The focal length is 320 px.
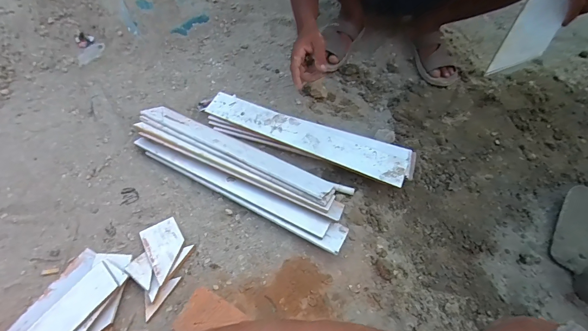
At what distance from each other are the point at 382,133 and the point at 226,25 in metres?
0.616

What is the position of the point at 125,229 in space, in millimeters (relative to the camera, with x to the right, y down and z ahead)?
(-369, 140, 702)

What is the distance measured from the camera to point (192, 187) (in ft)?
2.438

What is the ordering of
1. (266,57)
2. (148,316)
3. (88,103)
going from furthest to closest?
(266,57), (88,103), (148,316)

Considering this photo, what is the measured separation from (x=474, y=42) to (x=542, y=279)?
0.839m

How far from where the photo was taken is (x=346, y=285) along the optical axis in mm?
649

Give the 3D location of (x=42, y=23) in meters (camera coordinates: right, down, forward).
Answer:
(-0.768, -0.432, 0.979)

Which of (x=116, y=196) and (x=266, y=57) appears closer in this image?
(x=116, y=196)

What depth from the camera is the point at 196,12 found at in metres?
1.016

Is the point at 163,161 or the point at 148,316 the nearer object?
the point at 148,316

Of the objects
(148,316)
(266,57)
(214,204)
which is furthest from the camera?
(266,57)

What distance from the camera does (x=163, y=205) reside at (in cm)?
72.1

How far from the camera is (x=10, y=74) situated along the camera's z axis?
909mm

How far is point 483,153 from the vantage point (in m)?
0.827

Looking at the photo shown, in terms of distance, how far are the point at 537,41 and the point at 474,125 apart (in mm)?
303

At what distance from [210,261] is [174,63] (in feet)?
1.929

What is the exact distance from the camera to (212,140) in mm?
748

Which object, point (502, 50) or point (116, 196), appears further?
point (116, 196)

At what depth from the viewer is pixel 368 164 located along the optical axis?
0.731m

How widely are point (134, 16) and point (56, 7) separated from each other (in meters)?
0.265

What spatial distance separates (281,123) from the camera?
2.576 feet

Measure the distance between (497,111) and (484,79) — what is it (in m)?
0.133

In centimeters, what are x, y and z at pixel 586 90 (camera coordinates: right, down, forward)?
(89.7, -22.9, 98.6)
